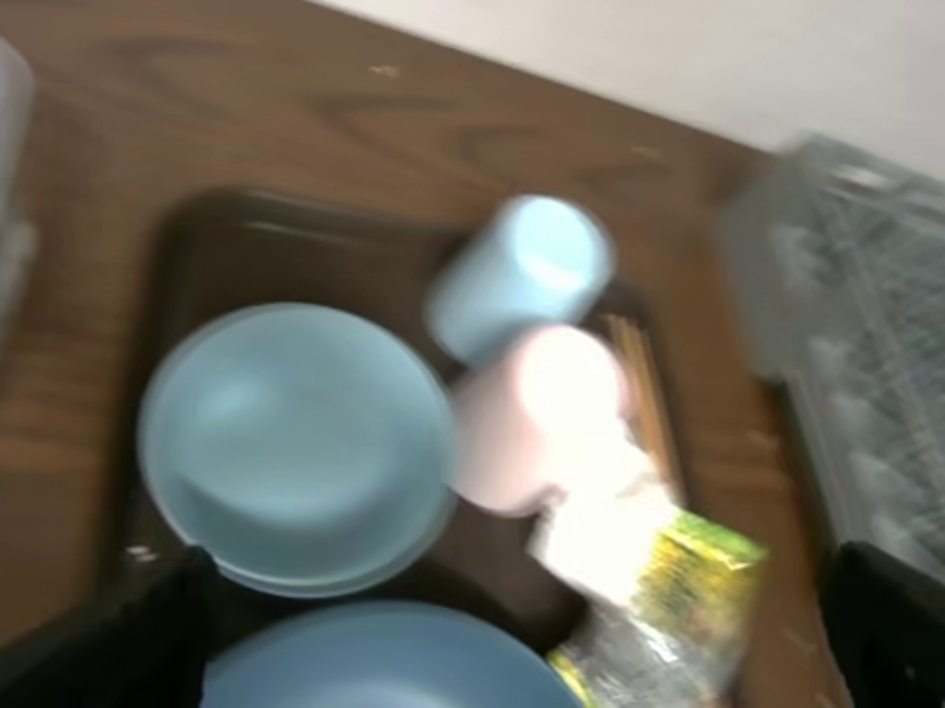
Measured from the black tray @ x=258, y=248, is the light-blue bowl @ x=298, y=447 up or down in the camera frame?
down
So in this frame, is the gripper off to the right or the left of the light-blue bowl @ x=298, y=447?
right
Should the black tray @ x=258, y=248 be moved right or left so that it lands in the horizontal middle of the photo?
right
